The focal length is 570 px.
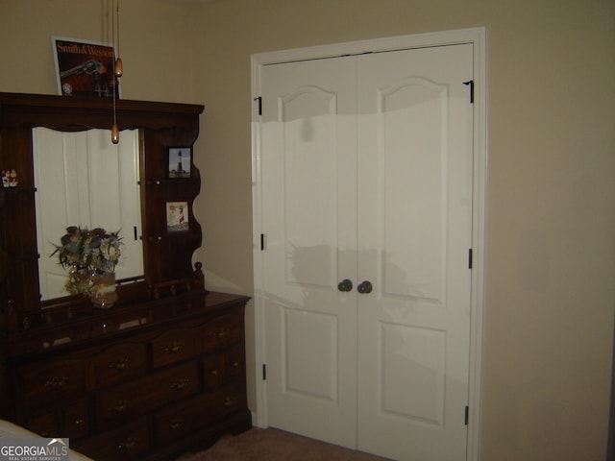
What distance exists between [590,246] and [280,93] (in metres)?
1.74

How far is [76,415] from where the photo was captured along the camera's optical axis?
2502mm

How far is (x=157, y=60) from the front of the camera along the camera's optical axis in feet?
10.7

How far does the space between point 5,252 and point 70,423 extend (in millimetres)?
805

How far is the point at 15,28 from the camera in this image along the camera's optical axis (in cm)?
265

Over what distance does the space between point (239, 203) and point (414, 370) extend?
1348 mm

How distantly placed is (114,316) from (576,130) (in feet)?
7.51

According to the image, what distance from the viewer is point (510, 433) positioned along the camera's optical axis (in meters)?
2.69

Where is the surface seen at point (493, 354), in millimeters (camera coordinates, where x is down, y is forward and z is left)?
(586, 2703, -875)

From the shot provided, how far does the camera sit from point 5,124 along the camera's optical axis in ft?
8.31

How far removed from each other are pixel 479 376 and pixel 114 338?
171 cm

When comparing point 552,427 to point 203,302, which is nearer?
point 552,427

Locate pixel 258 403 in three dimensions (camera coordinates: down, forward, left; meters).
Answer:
(1.02, 3.39, 0.29)

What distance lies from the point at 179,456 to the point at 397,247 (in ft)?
5.11

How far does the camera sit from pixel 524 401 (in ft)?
8.67

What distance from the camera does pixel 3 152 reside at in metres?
2.54

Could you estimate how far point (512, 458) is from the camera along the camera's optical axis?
106 inches

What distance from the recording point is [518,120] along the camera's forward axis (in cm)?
256

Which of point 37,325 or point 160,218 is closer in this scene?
point 37,325

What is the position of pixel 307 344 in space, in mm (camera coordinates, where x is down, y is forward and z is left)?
(639, 3225, 3)

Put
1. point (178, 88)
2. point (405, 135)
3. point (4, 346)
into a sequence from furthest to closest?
point (178, 88) > point (405, 135) > point (4, 346)

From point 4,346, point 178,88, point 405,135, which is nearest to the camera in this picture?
point 4,346

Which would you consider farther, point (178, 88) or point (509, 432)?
point (178, 88)
